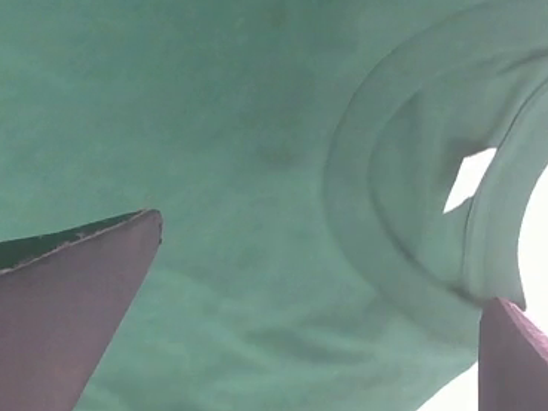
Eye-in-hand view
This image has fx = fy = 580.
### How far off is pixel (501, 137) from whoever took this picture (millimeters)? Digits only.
287

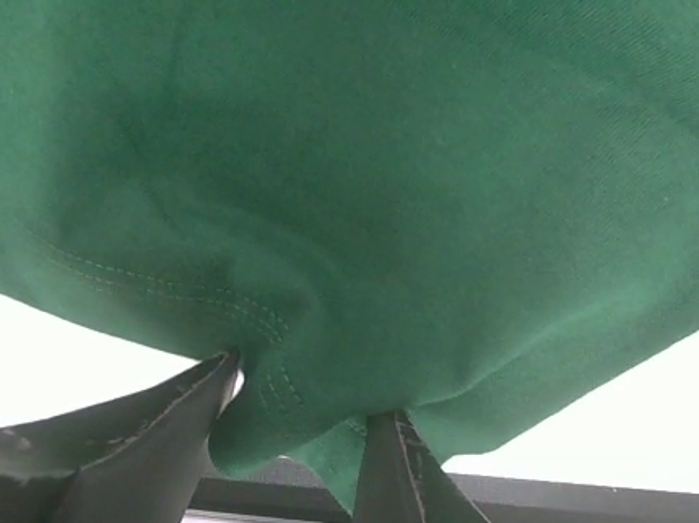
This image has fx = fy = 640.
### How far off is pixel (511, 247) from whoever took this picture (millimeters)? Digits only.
121

